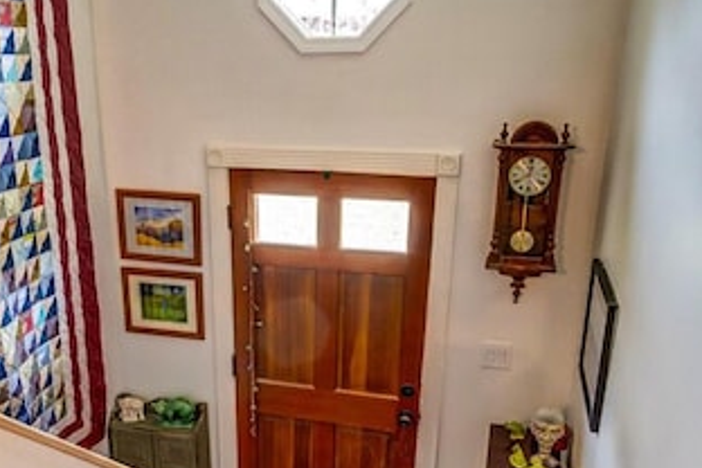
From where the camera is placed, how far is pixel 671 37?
94.4 inches

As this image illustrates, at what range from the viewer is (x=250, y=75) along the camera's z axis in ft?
11.9

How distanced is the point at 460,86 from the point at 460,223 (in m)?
0.58

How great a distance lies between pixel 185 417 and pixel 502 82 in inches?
88.7

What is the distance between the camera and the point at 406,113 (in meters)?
3.54

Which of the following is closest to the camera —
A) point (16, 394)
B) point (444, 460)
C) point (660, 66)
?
point (660, 66)

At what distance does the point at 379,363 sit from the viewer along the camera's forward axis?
12.7 feet

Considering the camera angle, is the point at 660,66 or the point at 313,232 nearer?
the point at 660,66

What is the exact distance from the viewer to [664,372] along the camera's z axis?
197 cm

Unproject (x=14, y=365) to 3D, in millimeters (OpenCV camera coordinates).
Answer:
(-1467, 569, 3287)

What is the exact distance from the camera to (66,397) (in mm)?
3751

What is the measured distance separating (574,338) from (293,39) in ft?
5.88

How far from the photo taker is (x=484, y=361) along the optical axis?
3728 mm

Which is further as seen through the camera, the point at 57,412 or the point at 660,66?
the point at 57,412

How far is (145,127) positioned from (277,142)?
669 mm

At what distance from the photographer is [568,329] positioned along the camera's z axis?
3.61 metres

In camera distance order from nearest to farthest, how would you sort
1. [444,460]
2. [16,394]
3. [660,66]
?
[660,66] → [16,394] → [444,460]

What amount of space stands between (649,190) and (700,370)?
0.90m

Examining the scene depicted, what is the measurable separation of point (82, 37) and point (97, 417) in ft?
6.27

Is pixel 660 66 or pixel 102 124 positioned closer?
pixel 660 66

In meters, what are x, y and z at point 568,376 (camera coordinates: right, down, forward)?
(0.97, 0.65, 3.66)

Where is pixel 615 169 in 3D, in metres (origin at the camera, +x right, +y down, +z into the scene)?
(0.97, -0.23, 3.14)

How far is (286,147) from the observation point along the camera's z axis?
3.65 meters
